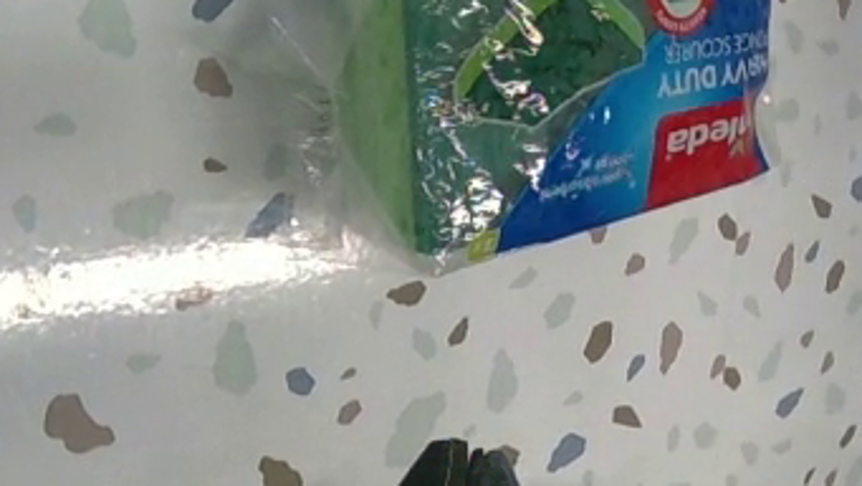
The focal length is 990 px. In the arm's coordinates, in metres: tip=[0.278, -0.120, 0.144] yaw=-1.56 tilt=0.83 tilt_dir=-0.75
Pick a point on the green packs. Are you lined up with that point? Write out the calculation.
Green packs: pixel (557, 99)
Where the gripper would land if lowered vertically: (165, 274)
Offset right in the image: about 0.071 m
Offset up in the image: about 0.045 m
Image right, in the arm's axes = (cos(yaw), sin(yaw)) = (cos(-1.56), sin(-1.56)) = (0.011, -1.000)
Image up, in the arm's axes = (-sin(yaw), cos(yaw)) = (1.000, 0.011)
Move = offset right * image right + offset up * image up = 0.071 * (0.011, -1.000) + 0.045 * (1.000, 0.011) = (0.046, -0.071) m
Goal = tip + move = (0.278, -0.120) + (0.046, -0.071) = (0.324, -0.191) m
Length of the move = sqrt(0.046^2 + (-0.071)^2) = 0.085 m
Lined up (within 0.02 m)? 0.085 >= 0.02, so no
